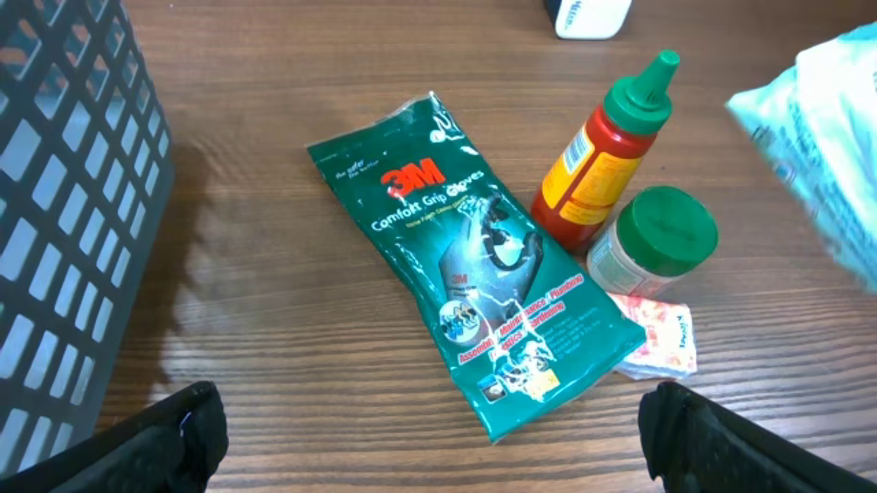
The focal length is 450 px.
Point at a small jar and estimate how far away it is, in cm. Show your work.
Location: (659, 240)
Edge pixels: (607, 291), (697, 201)
Apparent size = √((697 - 607)² + (291 - 201)²) = 127 px
Actual size ≈ 9.3 cm
Depth = focal length × actual size / apparent size = 450 × 9.3 / 127 = 33.0 cm
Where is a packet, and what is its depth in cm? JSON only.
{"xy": [530, 330], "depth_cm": 32.2}
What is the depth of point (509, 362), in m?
0.313
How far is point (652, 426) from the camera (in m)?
0.096
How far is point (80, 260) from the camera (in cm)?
24.1
